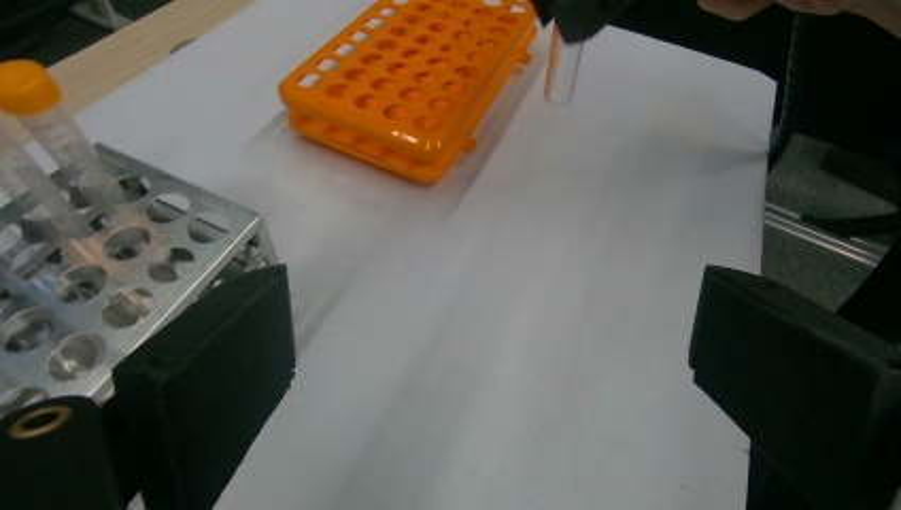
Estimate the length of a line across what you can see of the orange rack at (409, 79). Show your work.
True span ~ 12.6 cm
Edges: (348, 26), (485, 111)
Apparent span = sqrt((485 - 348)**2 + (111 - 26)**2) = 161 px
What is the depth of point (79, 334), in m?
0.17
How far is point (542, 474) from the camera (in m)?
0.23
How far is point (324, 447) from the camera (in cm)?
22.8
